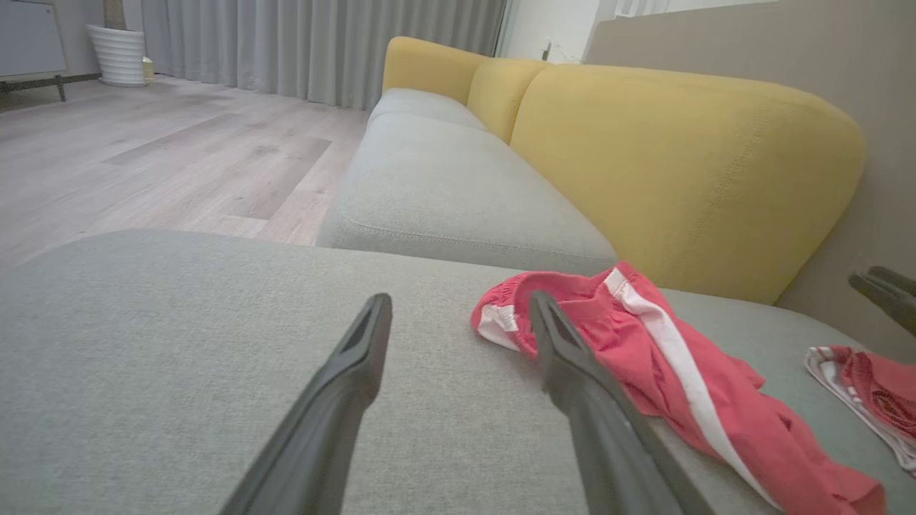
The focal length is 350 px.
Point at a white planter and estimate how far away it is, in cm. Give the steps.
Pixel: (119, 43)
Edges: (97, 56), (143, 54)
Size in the image = √((143 − 97)² + (56 − 54)²) = 46 px
True size ≈ 28.4 cm
Distance from the camera = focal length × true size / size in the image = 350 × 28.4 / 46 = 216.1 cm
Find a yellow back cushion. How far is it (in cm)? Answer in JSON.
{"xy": [704, 163], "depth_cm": 56.7}
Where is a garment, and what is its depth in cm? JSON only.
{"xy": [691, 385], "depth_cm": 23.3}
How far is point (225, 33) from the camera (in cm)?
287.7
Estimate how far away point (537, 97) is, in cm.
130.0
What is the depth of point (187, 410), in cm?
19.5
